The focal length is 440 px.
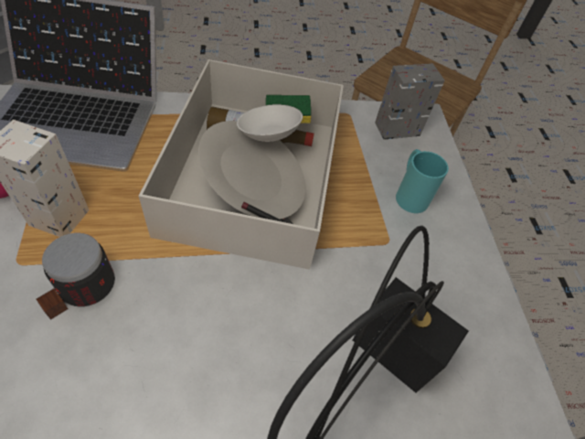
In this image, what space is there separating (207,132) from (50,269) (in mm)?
353

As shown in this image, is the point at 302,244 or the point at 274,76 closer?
the point at 302,244

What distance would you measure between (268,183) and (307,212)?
99 mm

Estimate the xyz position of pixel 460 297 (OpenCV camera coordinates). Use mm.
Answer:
(306, 143, 798)

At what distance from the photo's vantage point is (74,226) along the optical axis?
0.800 meters

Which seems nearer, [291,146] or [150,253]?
[150,253]

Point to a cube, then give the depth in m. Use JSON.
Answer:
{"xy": [51, 304], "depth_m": 0.683}

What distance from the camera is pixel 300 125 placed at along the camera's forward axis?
1.030 m

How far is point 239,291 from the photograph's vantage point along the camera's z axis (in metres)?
0.762

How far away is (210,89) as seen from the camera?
100.5cm

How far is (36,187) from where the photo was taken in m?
0.674

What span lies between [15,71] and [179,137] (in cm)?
47.3

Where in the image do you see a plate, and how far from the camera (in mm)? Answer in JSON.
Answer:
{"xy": [251, 171], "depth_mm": 843}

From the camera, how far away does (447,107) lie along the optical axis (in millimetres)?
1793

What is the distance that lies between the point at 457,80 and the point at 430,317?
1.591 metres

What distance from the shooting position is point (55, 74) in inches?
39.21

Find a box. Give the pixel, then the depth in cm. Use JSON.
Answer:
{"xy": [40, 179], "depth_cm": 67.7}

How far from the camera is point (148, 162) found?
3.011ft

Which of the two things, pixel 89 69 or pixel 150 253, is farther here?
pixel 89 69

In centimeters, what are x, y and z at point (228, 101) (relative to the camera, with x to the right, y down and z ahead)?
(-15.2, -27.8, 102.9)

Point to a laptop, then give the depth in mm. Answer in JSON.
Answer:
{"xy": [82, 75], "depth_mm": 995}
